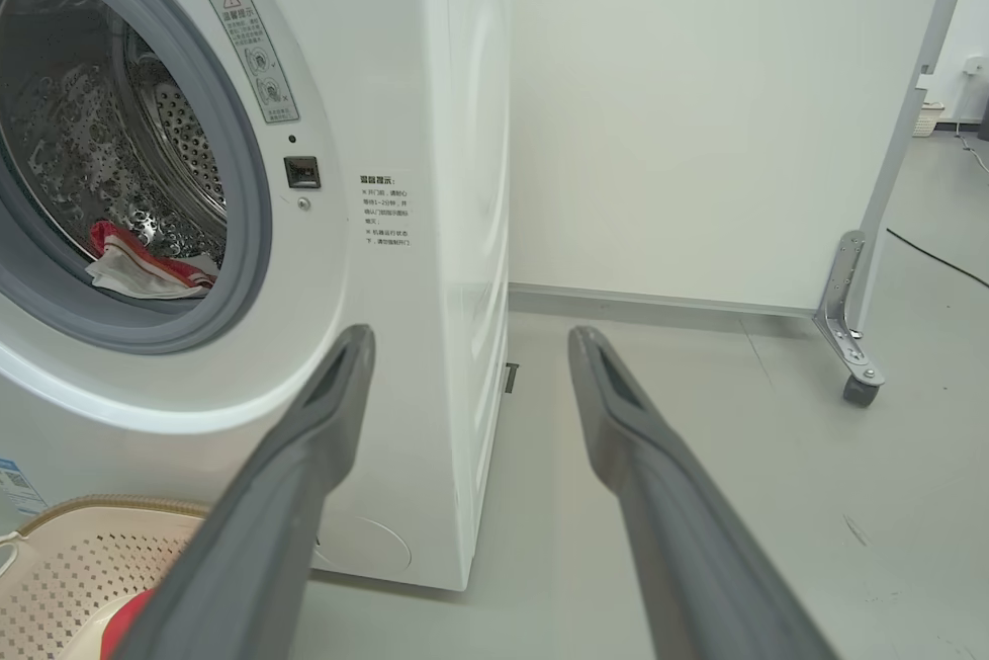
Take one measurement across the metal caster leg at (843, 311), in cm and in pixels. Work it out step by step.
Actual size ≈ 25.3 cm
Edges: (836, 252), (856, 404)
Apparent size = √((856 − 836)² + (404 − 252)²) = 153 px
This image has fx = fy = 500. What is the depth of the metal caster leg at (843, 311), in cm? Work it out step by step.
Distance from the camera = focal length × actual size ÷ apparent size = 500 × 25.3 ÷ 153 = 82.7 cm
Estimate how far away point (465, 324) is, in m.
0.401
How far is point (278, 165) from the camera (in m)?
0.325
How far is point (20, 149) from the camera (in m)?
0.466
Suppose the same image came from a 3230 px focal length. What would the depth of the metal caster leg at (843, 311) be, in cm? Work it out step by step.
Distance from the camera = focal length × actual size ÷ apparent size = 3230 × 25.3 ÷ 153 = 534.1 cm
